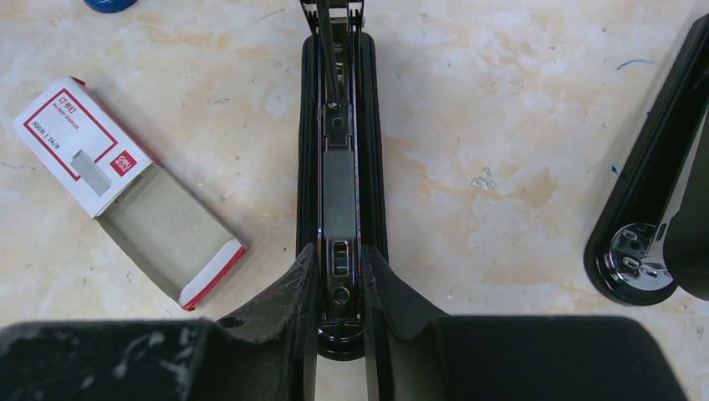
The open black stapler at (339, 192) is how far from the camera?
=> About 0.132 m.
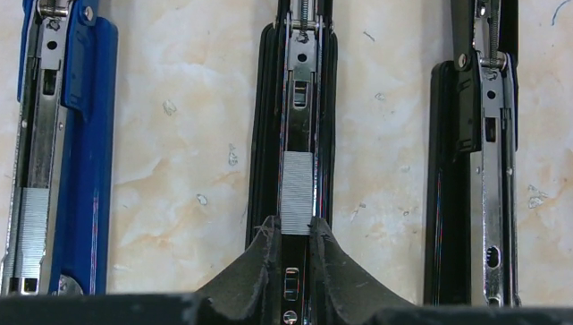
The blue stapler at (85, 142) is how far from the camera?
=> About 0.177 m.
